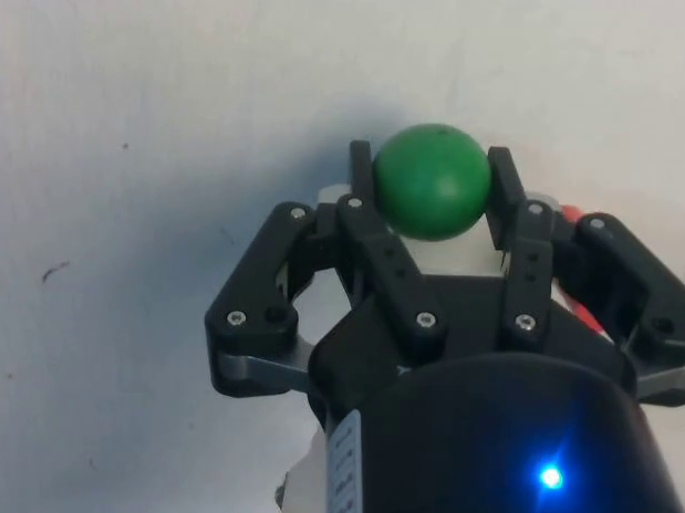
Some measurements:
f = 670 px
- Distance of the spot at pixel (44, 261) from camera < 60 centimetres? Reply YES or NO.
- YES.
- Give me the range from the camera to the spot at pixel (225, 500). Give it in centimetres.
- Roughly 40.4 centimetres.
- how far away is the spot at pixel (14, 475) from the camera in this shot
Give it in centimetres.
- Roughly 37.5 centimetres.
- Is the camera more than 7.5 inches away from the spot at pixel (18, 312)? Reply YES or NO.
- YES.
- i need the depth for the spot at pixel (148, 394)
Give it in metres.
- Roughly 0.352 metres.
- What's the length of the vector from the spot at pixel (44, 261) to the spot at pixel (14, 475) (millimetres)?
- Roughly 148 millimetres.
